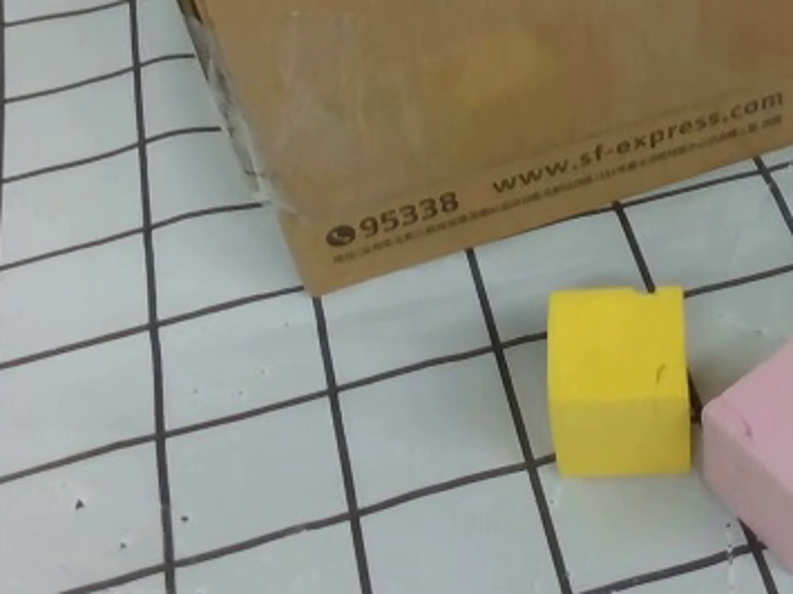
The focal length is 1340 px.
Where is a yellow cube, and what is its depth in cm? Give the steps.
Location: (617, 378)
Opposite edges: (618, 289), (618, 474)
Span in the image = 474 - 289 = 185 px
True span ≈ 4.9 cm
Distance from the camera = focal length * true span / span in the image = 1340 * 4.9 / 185 = 35.5 cm
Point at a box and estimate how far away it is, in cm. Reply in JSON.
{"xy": [483, 27], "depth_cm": 35.3}
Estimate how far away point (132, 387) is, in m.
0.398
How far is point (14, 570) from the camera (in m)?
0.360
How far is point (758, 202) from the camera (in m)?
0.428
